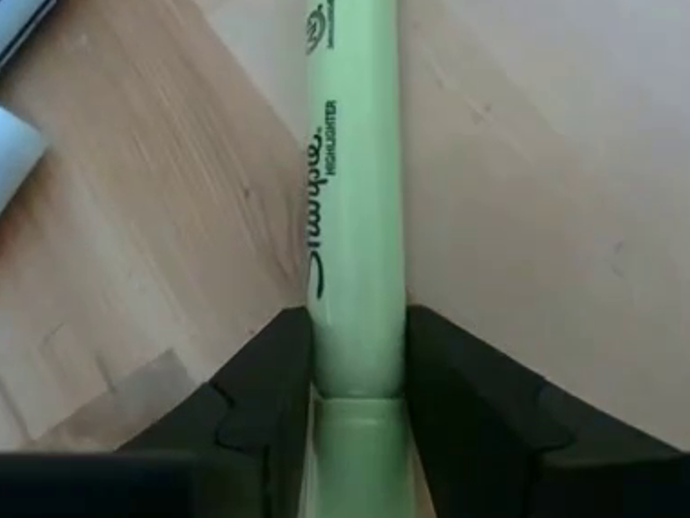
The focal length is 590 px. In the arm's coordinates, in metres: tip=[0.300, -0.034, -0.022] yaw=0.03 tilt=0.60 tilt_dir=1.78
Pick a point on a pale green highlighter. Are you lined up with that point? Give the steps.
Pale green highlighter: pixel (351, 175)
Where the gripper would land if it went straight down: (361, 337)
Offset right in the image ≈ 0.000 m
Offset up in the image ≈ 0.026 m
Image right, in the arm's axes = (cos(yaw), sin(yaw)) = (cos(0.03), sin(0.03)) = (1.000, 0.030)
Image up, in the arm's axes = (-sin(yaw), cos(yaw)) = (-0.030, 1.000)
Move = offset right × image right + offset up × image up = 0.000 × (1.000, 0.030) + 0.026 × (-0.030, 1.000) = (-0.001, 0.026) m
New position = tip + move = (0.300, -0.034) + (-0.001, 0.026) = (0.299, -0.008) m
Length of the move = √((-0.001)² + 0.026²) = 0.026 m
Lined up (within 0.02 m)? 0.026 ≥ 0.02, so no
